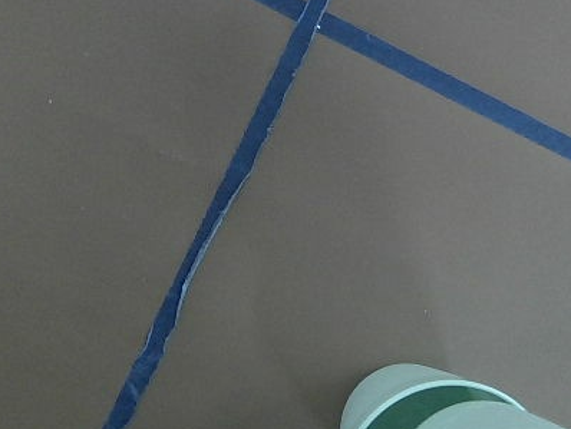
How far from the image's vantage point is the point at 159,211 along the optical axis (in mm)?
293

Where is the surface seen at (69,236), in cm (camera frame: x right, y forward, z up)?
(-9.1, 29.3, -0.9)

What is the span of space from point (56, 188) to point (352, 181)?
0.12 m

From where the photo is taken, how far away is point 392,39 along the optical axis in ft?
0.96

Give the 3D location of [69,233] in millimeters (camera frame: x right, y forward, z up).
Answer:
(-91, 293, -8)

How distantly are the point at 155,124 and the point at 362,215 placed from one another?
0.318ft

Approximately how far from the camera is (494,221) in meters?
0.29

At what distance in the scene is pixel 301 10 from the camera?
0.29 m

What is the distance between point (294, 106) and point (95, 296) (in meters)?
0.12

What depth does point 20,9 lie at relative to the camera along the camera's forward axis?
0.29 m

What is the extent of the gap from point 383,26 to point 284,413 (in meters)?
0.18

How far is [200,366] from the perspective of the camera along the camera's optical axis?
0.956ft

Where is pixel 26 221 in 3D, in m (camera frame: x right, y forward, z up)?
(-0.108, 0.293, -0.003)

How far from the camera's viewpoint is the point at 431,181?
0.960 ft

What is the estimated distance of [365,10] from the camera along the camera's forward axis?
293mm

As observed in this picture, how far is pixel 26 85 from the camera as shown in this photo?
0.29 meters

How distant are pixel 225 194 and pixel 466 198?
4.20 inches

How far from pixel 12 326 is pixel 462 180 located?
20.4 centimetres
